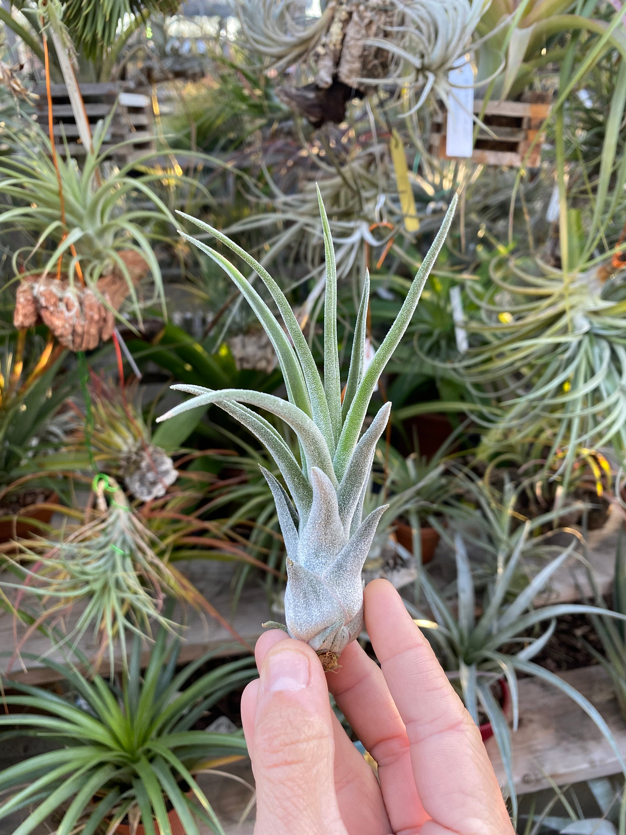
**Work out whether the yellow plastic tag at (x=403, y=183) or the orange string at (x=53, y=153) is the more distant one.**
the yellow plastic tag

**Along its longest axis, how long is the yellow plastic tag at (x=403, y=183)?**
about 0.098 m

